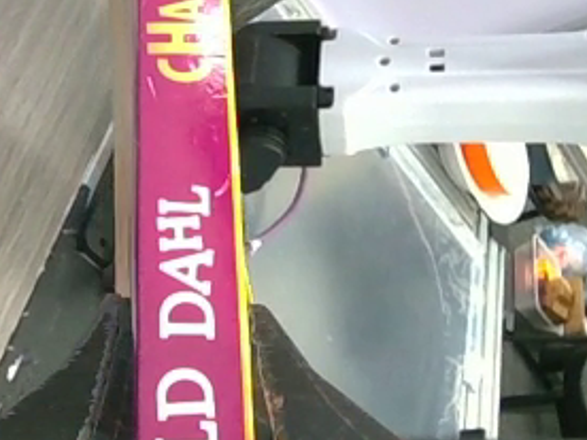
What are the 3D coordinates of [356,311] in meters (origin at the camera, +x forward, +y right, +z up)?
(0.756, 0.054, -0.081)

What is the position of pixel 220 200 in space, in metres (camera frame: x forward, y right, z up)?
(0.097, -0.009, 0.002)

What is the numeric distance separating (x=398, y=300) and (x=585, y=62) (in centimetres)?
40.4

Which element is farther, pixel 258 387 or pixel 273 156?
pixel 273 156

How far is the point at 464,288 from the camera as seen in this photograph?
0.972 m

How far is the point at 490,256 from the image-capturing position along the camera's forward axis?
1059 millimetres

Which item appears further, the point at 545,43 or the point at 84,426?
the point at 545,43

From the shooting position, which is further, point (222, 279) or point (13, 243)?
point (13, 243)

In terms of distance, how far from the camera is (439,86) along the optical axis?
0.469 m

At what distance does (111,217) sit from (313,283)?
0.236m

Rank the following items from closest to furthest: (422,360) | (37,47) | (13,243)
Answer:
1. (13,243)
2. (37,47)
3. (422,360)

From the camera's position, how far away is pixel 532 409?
6.309 feet

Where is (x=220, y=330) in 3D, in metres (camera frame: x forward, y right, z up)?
(0.091, -0.008, -0.012)

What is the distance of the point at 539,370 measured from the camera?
1945 mm

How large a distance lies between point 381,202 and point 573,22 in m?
0.249

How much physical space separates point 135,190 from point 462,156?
3.007 ft

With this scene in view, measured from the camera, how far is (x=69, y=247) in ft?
1.636

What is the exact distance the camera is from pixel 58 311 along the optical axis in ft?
1.576

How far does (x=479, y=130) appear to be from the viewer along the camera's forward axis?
1.593 feet

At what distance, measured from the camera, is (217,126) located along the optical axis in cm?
10.2

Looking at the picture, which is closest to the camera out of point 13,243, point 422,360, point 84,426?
point 84,426

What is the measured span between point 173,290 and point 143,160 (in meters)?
0.017

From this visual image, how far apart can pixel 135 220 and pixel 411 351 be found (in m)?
0.753
